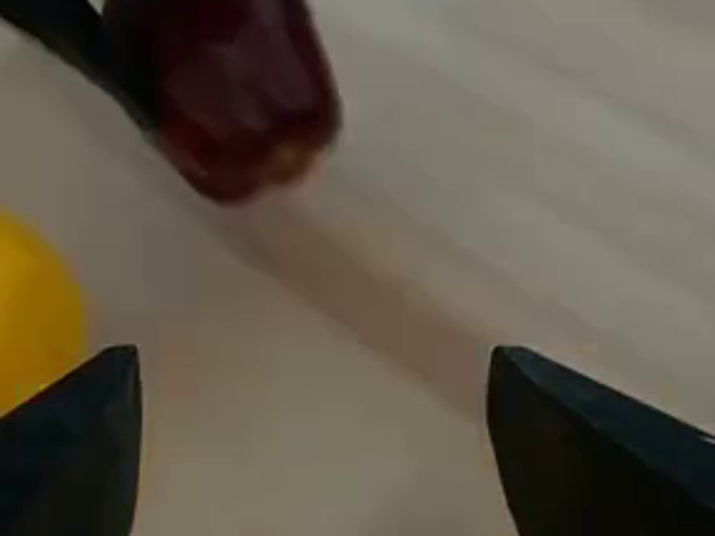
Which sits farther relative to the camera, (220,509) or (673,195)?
(673,195)

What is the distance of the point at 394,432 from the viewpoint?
0.261 meters

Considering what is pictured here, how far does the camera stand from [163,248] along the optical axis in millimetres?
298

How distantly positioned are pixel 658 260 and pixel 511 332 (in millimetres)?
58

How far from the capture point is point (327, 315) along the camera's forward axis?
28.3 cm

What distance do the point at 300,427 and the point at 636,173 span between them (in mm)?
155

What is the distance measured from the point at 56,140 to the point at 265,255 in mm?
109

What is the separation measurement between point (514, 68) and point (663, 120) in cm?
6.0

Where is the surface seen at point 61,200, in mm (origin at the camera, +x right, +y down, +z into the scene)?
(-118, -27, 311)

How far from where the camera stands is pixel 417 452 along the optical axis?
0.258m

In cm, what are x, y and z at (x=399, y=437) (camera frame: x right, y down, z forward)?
(1.2, 5.3, 26.0)

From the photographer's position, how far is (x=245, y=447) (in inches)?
10.17

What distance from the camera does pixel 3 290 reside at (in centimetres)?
20.9

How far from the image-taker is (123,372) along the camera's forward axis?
0.306 feet

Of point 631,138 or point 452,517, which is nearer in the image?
point 452,517

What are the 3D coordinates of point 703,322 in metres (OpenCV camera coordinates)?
(0.110, 0.017, 0.280)

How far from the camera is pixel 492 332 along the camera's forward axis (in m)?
0.279

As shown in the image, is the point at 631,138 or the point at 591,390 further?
the point at 631,138

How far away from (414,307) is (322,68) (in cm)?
9.0

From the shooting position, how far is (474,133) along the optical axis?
32.4 cm

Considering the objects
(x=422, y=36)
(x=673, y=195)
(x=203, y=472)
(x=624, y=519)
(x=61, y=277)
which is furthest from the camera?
(x=422, y=36)

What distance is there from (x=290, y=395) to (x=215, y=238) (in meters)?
0.069

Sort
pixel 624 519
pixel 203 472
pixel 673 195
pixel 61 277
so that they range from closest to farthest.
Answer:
pixel 624 519, pixel 61 277, pixel 203 472, pixel 673 195
